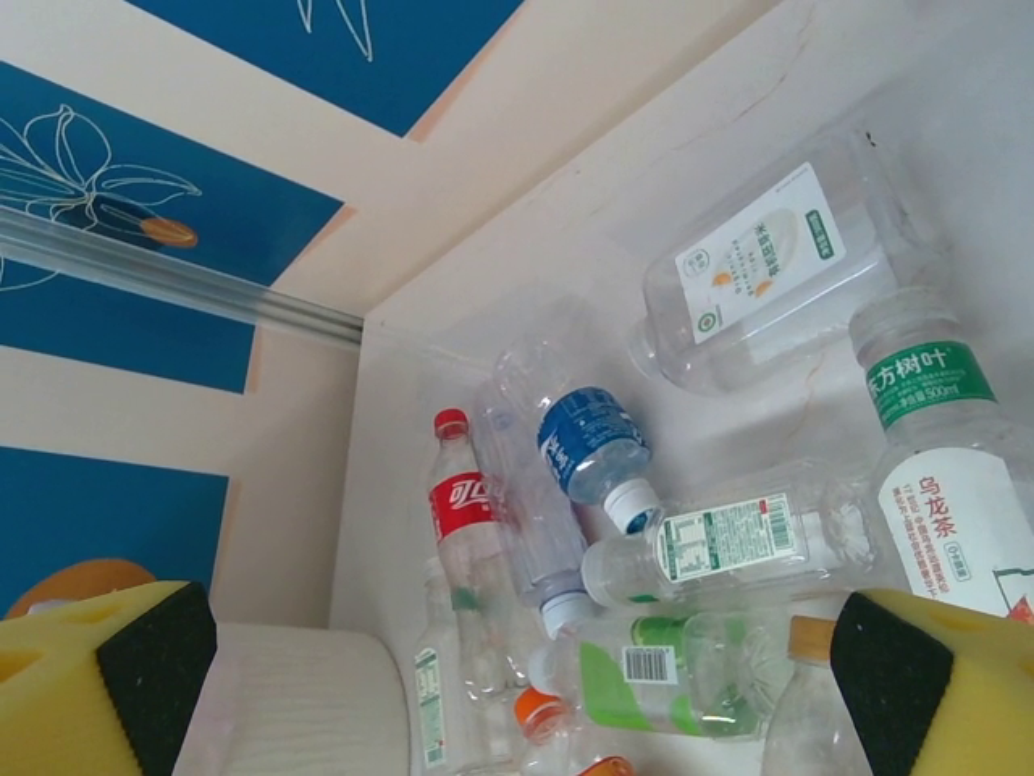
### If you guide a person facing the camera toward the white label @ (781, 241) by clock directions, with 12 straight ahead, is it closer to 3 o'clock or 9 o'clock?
9 o'clock

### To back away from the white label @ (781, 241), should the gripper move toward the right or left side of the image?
left

